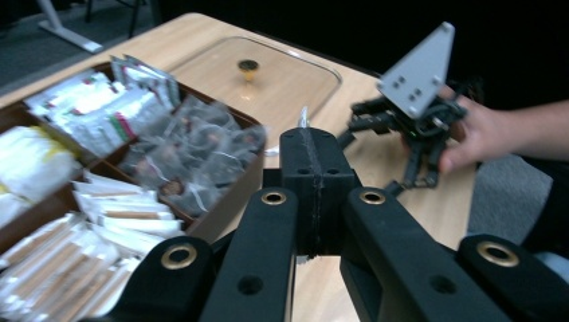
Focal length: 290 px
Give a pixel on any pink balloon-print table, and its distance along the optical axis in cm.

I don't see the pink balloon-print table anywhere in the frame.

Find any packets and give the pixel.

(101, 114)

